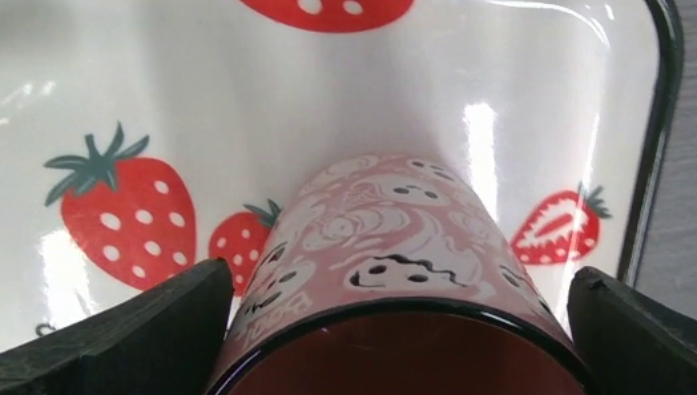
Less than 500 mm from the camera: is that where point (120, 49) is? yes
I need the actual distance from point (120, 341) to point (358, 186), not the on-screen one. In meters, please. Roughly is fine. 0.09 m
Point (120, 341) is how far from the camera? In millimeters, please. 96 mm
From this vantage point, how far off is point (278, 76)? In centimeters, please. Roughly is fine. 21 cm
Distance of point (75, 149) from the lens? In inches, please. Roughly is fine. 8 in
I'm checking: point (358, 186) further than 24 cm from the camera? no
